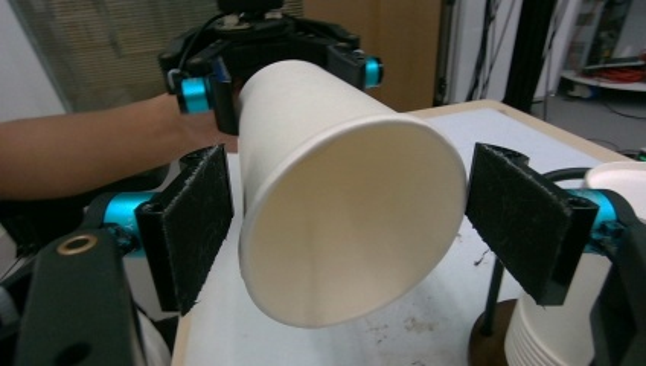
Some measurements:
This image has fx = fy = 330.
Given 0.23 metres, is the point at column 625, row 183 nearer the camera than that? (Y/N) Y
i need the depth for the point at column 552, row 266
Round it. Its depth is about 0.07 metres.
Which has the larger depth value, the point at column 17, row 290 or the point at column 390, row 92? the point at column 390, row 92
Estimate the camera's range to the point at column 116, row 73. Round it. The camera is 1.74 metres from the point at column 116, row 73.
